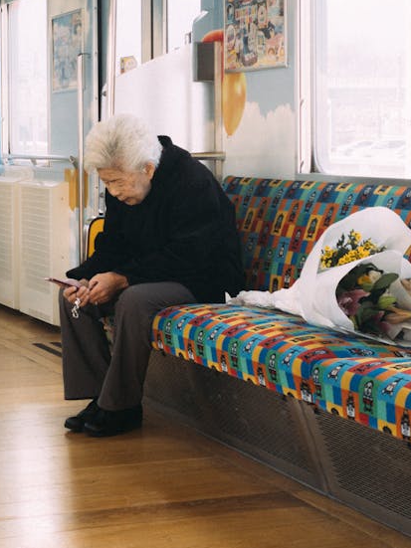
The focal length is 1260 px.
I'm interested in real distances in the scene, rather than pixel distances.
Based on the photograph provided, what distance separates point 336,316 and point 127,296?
1.14 meters

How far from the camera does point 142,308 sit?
463cm

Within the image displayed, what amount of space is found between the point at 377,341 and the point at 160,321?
1.05m

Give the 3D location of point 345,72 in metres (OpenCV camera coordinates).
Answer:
(0.58, -0.83, 5.11)

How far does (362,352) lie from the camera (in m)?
3.59

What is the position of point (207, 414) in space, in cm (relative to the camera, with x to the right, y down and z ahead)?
(1, 53, 479)

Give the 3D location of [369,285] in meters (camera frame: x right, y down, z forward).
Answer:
(0.48, 0.03, 3.71)

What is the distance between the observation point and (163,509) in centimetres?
383

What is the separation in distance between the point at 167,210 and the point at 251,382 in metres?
1.00

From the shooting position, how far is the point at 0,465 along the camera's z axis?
4.34m

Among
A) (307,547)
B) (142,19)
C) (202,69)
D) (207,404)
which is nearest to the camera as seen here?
(307,547)

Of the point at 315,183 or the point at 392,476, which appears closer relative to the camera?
the point at 392,476

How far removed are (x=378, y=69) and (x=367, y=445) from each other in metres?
1.82

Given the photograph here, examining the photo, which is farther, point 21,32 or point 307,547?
point 21,32

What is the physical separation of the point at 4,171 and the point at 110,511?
5.72 meters

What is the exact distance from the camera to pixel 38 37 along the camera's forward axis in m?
8.71

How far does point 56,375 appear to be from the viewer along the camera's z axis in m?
6.12

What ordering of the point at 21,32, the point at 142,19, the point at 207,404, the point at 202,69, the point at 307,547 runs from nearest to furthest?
the point at 307,547, the point at 207,404, the point at 202,69, the point at 142,19, the point at 21,32

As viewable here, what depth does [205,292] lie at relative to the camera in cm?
483

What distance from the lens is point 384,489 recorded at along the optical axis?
363cm

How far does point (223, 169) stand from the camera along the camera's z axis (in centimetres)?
587

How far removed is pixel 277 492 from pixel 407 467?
0.67 meters

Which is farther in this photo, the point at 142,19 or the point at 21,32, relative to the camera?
the point at 21,32
